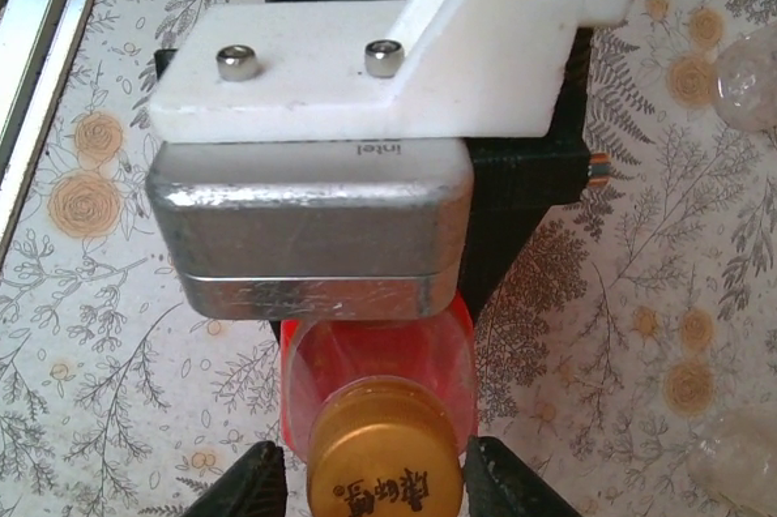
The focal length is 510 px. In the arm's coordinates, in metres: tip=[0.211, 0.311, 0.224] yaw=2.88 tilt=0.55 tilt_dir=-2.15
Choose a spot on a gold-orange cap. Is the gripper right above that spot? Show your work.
Gold-orange cap: pixel (383, 487)
Spot straight below the gripper: (371, 458)
Error right in the picture ≈ 0.001 m
Error up in the picture ≈ -0.005 m
Picture right, in the arm's axes = (cos(yaw), sin(yaw)) = (cos(2.88), sin(2.88)) = (-0.966, 0.259)
Picture up, in the arm's axes = (-sin(yaw), cos(yaw)) = (-0.259, -0.966)
Move = error right × picture right + error up × picture up = 0.001 × (-0.966, 0.259) + (-0.005) × (-0.259, -0.966) = (0.000, 0.005) m
New position = tip + move = (0.211, 0.311) + (0.000, 0.005) = (0.211, 0.316) m
Length of the move = √(0.000² + 0.005²) = 0.005 m
Lined up (within 0.02 m)? 0.005 < 0.02, so yes
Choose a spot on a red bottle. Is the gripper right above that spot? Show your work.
Red bottle: pixel (380, 355)
Spot straight below the gripper: (371, 458)
Error right in the picture ≈ 0.008 m
Error up in the picture ≈ 0.017 m
Picture right, in the arm's axes = (cos(yaw), sin(yaw)) = (cos(2.88), sin(2.88)) = (-0.966, 0.259)
Picture up, in the arm's axes = (-sin(yaw), cos(yaw)) = (-0.259, -0.966)
Move = error right × picture right + error up × picture up = 0.008 × (-0.966, 0.259) + 0.017 × (-0.259, -0.966) = (-0.012, -0.014) m
New position = tip + move = (0.211, 0.311) + (-0.012, -0.014) = (0.199, 0.297) m
Length of the move = √((-0.012)² + (-0.014)²) = 0.018 m
Lined up (within 0.02 m)? 0.018 < 0.02, so yes
